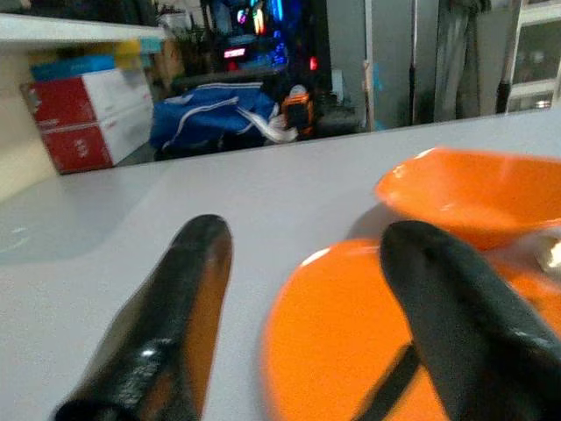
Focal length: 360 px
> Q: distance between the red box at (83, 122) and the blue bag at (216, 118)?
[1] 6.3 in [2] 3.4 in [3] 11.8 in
3
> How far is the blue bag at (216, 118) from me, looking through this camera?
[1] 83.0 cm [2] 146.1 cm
1
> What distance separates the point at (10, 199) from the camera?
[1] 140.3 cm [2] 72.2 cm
2
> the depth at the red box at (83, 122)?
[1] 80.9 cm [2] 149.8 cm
1
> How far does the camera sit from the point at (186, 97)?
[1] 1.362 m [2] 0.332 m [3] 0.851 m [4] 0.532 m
3
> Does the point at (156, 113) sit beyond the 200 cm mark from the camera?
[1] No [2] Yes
1
